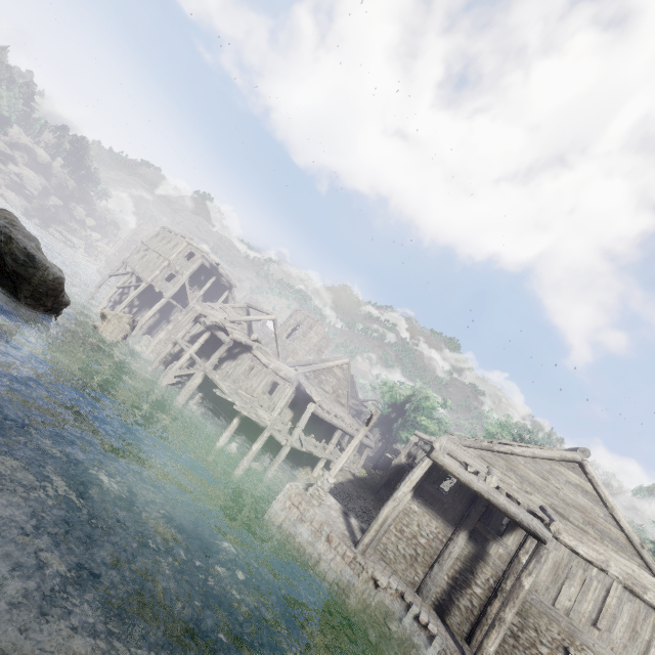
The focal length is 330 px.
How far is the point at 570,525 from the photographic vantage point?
12.8m

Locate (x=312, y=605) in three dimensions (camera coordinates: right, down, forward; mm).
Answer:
(-460, 8610, 10148)

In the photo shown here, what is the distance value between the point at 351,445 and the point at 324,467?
11.0 metres

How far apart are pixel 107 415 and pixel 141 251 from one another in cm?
2894

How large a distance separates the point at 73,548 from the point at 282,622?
18.3 ft

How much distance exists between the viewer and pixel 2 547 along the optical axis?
5.36 m

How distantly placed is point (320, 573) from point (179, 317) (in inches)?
919

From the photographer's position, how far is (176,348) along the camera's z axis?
26938 mm

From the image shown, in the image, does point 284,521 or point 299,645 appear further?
point 284,521

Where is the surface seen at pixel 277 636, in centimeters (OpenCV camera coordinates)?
(-120, 746, 792)

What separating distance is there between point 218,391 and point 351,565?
11440 mm

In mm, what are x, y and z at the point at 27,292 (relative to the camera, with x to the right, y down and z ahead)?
(-13342, -1568, 14547)

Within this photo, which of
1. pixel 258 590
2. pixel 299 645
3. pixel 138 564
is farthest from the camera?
pixel 258 590

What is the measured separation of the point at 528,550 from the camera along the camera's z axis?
496 inches

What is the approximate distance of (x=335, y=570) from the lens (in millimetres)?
11898

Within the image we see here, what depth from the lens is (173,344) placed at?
2384cm

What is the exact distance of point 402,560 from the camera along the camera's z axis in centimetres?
1380

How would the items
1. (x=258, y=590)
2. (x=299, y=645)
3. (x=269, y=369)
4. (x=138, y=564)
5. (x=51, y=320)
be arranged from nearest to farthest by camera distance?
(x=138, y=564), (x=299, y=645), (x=258, y=590), (x=51, y=320), (x=269, y=369)

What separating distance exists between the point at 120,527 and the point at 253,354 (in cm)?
1582

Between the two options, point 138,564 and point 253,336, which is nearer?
point 138,564

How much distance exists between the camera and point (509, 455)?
1433cm

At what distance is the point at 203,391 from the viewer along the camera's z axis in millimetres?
22500
